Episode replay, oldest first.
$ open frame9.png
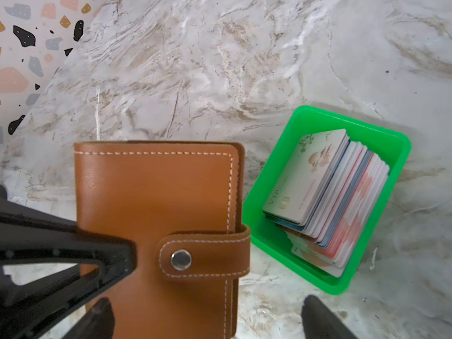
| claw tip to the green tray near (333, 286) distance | 12.2cm |
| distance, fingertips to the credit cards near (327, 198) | 14.3cm |
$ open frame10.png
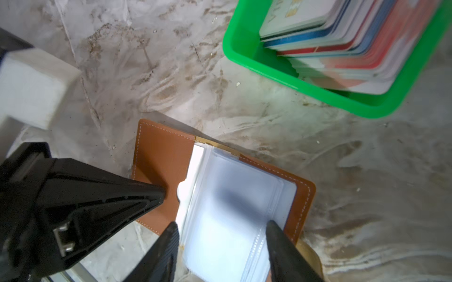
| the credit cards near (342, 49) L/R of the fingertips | right |
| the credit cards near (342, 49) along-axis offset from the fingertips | 3.1cm |
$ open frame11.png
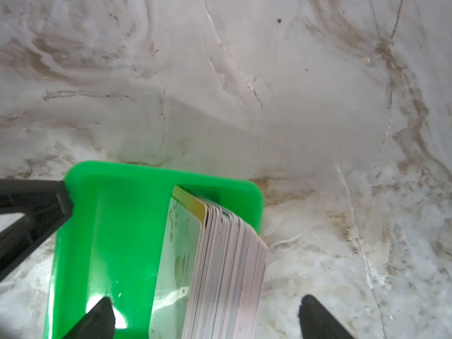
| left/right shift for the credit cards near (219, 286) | right 0.6cm |
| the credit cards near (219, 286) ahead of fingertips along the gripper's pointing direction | 1.3cm |
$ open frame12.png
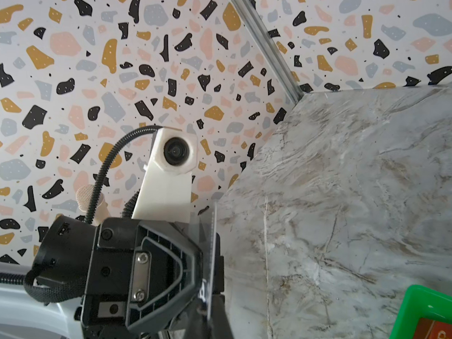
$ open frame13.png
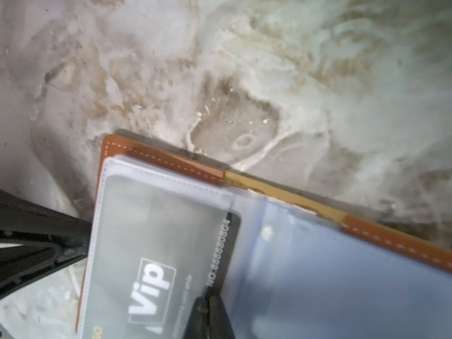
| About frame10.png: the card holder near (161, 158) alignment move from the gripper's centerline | left 5.7cm; up 0.3cm |
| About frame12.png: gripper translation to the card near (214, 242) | right 0.4cm; up 1.1cm; forward 2.3cm |
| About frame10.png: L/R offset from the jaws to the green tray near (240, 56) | right 1.2cm |
